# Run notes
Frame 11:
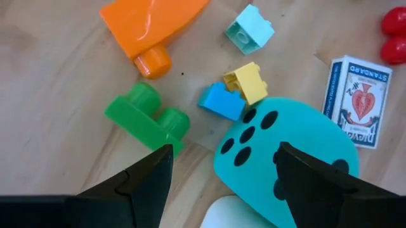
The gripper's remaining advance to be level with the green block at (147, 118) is 47 mm.
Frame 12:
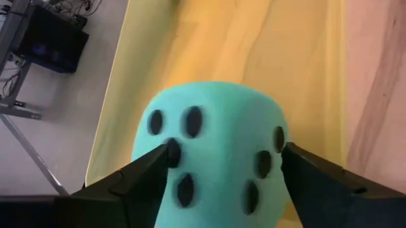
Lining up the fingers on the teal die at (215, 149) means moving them 5 mm to the left and 10 mm up.
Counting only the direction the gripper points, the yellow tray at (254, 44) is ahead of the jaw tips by 117 mm.
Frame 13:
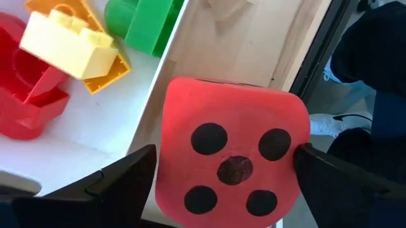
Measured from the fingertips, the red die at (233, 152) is 10 mm away.
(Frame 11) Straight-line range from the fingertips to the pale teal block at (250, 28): 111 mm.
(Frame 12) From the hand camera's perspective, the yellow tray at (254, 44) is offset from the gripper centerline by 53 mm up.
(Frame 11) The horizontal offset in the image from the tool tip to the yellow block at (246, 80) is 24 mm to the right.
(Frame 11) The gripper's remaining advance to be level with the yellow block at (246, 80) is 73 mm.
